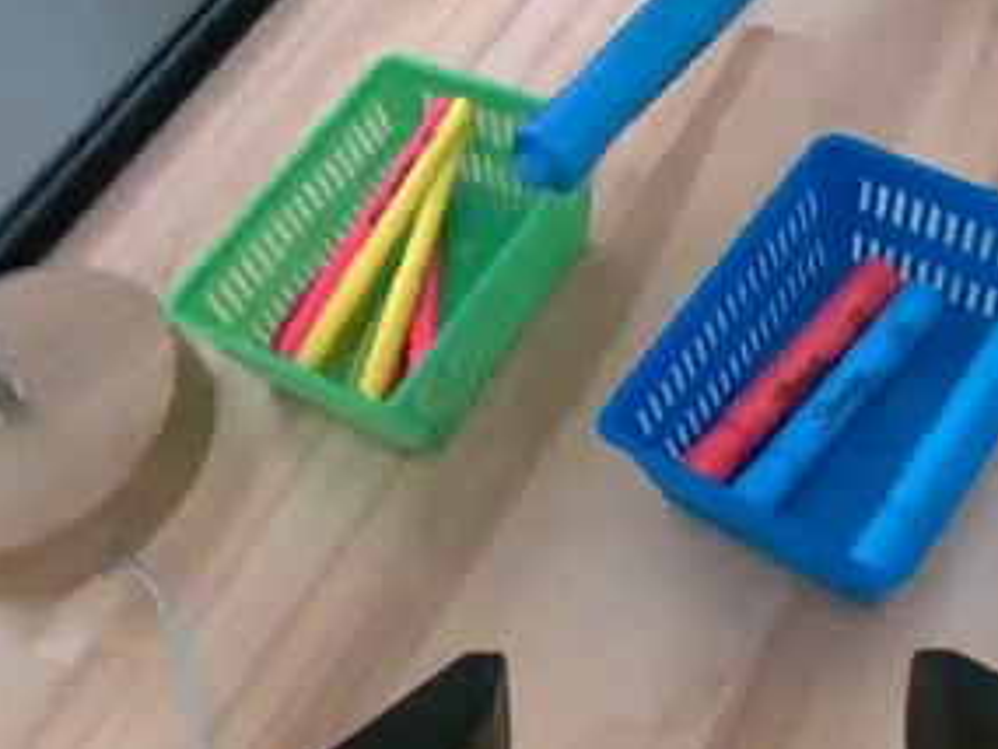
In the real world, how wide is the green basket at 344,141?
A: 120 millimetres
B: 65 millimetres
C: 35 millimetres
A

Find the distance between the light blue marker at 873,358 and the camera.
A: 194 millimetres
B: 418 millimetres
B

Estimate the distance from the camera to the green basket at 344,141.
A: 861 millimetres
B: 476 millimetres
C: 264 millimetres
D: 1556 millimetres
B

